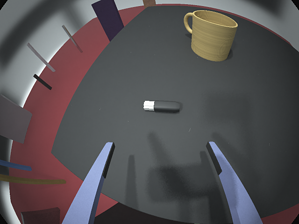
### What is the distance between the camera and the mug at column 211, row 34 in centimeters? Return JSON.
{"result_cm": 13.9}

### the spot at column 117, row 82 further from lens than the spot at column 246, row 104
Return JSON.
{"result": true}

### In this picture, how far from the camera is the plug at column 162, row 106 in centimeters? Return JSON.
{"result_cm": 15.2}

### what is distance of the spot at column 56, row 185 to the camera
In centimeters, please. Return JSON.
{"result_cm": 89.8}

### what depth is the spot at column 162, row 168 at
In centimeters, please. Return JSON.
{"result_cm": 13.2}

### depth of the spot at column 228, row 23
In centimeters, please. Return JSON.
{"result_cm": 14.0}

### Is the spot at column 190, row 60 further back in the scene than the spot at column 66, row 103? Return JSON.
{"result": false}

